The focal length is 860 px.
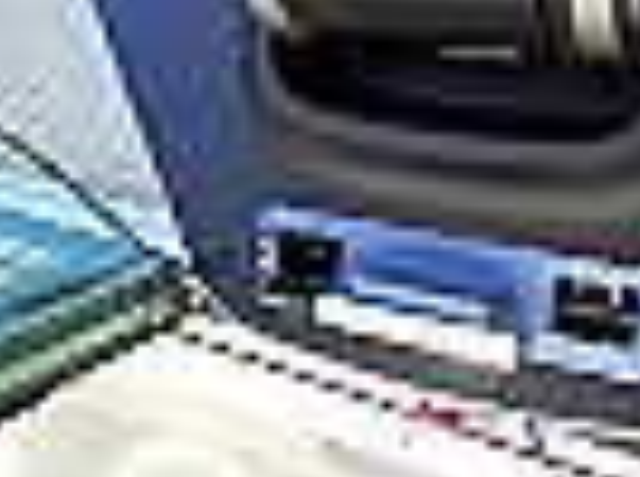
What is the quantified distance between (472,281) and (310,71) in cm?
14.5

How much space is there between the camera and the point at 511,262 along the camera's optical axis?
426 mm

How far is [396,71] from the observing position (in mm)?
463

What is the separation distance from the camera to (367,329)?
0.466 metres

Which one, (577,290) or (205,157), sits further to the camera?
(205,157)

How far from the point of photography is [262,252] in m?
0.515

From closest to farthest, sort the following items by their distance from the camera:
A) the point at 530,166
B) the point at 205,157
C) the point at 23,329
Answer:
the point at 530,166 → the point at 205,157 → the point at 23,329

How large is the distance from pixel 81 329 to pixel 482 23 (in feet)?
2.217

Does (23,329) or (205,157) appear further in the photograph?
(23,329)

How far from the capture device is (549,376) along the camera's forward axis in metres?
0.439

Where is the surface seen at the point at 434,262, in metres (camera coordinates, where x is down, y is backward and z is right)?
(0.012, -0.451, 0.061)

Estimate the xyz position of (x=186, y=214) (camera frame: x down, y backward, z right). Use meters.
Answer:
(-0.015, -0.547, -0.082)

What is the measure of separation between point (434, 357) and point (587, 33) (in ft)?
0.679

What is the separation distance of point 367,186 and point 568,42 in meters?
0.142

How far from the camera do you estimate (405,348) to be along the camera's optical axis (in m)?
0.483

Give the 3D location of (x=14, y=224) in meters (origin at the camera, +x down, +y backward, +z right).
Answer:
(-0.019, -1.098, -0.371)

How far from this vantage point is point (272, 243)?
0.507 meters

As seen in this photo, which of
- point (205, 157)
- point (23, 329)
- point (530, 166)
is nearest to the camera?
point (530, 166)

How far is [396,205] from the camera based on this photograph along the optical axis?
0.452 metres

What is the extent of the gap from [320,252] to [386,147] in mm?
82

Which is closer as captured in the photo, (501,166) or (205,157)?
(501,166)

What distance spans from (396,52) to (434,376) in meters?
0.181

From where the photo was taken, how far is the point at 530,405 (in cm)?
45.2
